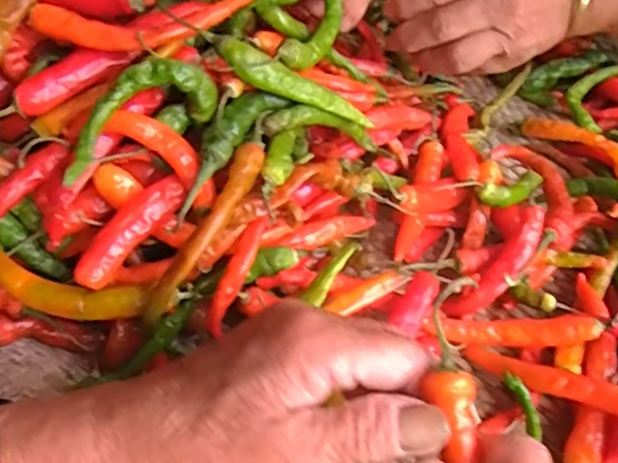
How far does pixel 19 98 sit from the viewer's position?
270 mm

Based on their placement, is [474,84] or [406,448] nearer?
[406,448]

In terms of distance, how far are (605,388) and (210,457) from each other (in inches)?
8.21

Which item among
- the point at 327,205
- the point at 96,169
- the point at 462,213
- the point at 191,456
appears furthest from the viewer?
the point at 462,213

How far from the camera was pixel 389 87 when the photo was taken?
0.416m

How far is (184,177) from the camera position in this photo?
0.912 feet

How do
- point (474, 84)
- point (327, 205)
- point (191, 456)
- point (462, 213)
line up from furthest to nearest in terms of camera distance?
point (474, 84) → point (462, 213) → point (327, 205) → point (191, 456)

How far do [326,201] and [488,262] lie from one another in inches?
3.99

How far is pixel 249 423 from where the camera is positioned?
19.0 centimetres

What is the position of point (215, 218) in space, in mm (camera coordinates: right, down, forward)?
(-42, -6, 267)

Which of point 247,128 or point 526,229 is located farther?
point 526,229

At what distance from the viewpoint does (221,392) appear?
0.194 m

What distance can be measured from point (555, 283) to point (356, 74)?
7.26 inches

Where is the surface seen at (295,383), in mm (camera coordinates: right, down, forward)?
(-5, 50, 196)

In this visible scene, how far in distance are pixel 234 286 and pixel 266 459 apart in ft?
0.343

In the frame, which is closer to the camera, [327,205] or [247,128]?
[247,128]

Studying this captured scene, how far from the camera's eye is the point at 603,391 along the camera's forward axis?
29.6 cm

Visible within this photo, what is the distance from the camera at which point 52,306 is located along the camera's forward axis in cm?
27.1

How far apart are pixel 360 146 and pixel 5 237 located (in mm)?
192

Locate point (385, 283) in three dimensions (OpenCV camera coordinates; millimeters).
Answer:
(40, 27, 309)

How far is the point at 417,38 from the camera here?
1.193 feet

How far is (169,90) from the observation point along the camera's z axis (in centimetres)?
29.1

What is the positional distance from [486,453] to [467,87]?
36.3cm
